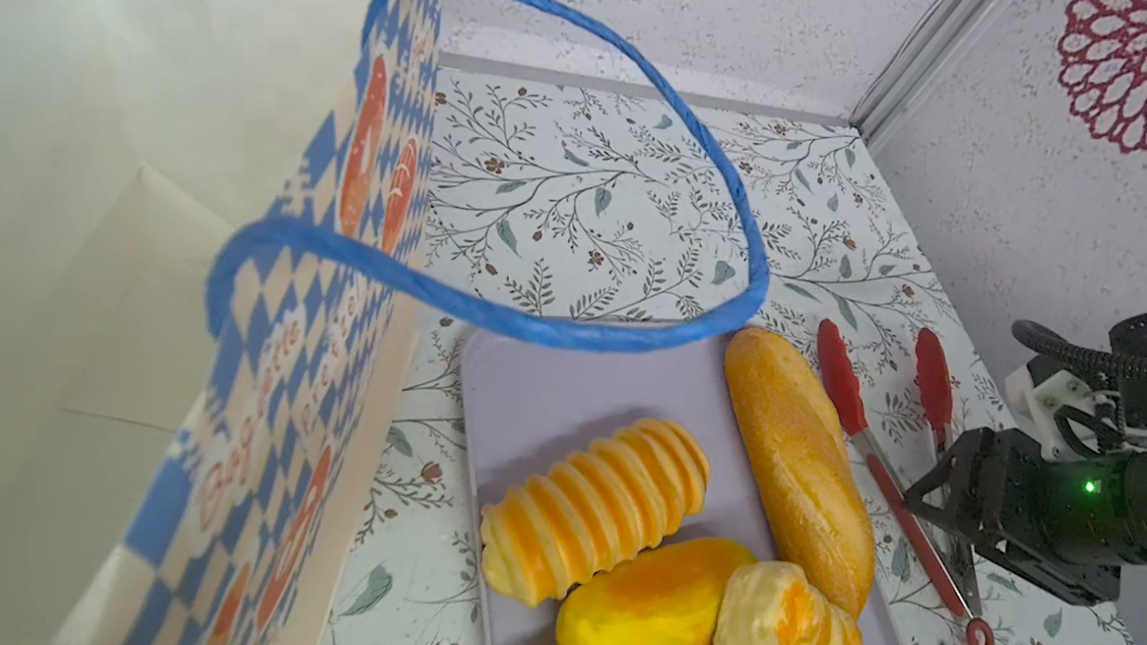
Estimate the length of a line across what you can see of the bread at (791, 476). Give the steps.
True size ≈ 6.3 cm
Edge pixels: (757, 487), (848, 459)
Size in pixels = √((848 − 757)² + (487 − 459)²) = 95 px
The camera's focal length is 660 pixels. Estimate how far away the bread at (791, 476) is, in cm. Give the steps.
Distance from the camera = focal length × true size / size in pixels = 660 × 6.3 / 95 = 43.8 cm
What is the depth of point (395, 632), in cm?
33.4
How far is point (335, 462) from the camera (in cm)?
23.3
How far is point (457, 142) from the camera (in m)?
0.522
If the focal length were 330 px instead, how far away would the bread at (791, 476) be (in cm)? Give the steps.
Distance from the camera = focal length × true size / size in pixels = 330 × 6.3 / 95 = 21.9 cm
